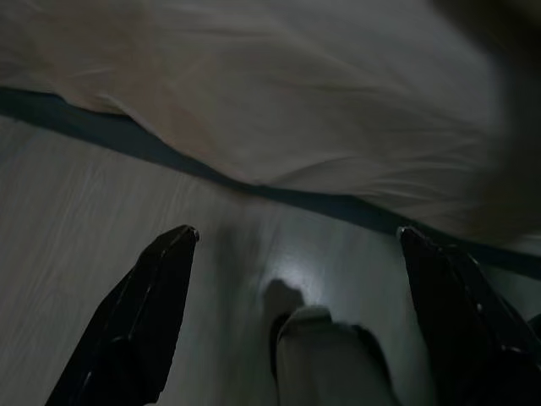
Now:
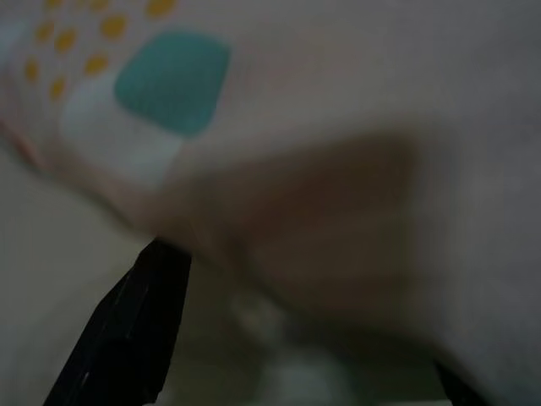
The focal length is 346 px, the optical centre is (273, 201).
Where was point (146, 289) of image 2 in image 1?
on the gripper
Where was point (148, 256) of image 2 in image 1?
on the gripper
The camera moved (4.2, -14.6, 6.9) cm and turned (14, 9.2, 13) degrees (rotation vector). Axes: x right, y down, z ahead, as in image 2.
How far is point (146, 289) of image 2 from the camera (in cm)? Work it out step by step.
Match in image 1: it moves with the camera, so can't triangulate
Depth by eye ≈ 7.7 cm
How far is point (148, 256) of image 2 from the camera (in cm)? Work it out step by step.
Match in image 1: it moves with the camera, so can't triangulate
Depth by eye ≈ 8.6 cm
